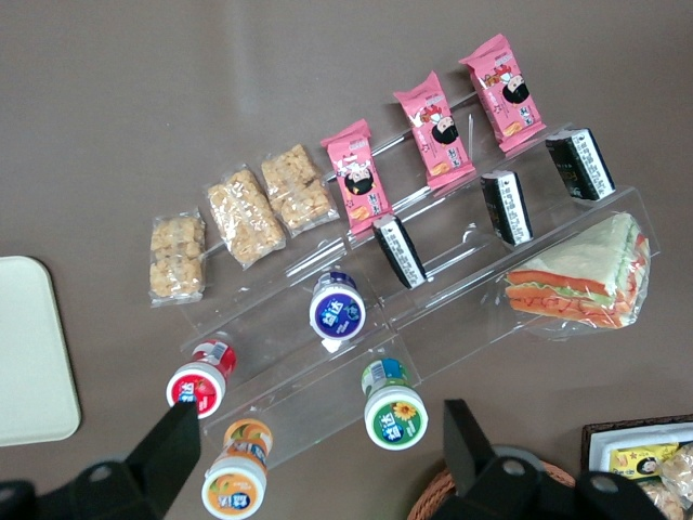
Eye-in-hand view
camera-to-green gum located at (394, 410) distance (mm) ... 363
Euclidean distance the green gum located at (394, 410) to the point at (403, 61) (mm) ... 418
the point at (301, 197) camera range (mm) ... 505
